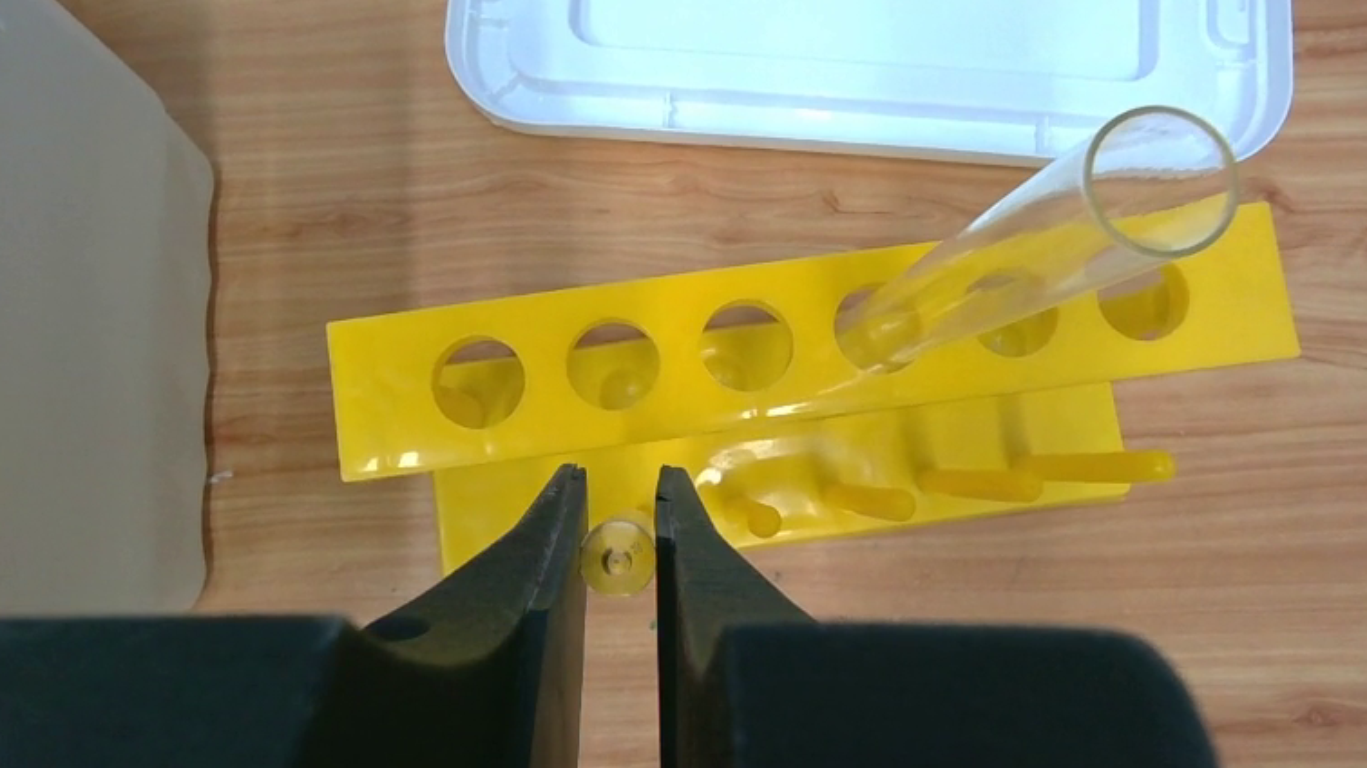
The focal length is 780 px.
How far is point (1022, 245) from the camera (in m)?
0.108
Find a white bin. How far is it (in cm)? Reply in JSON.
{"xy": [53, 174], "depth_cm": 18.2}
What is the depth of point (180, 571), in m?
0.244
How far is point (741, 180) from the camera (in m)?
0.281
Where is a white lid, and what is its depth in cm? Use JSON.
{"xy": [944, 57], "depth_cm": 28.3}
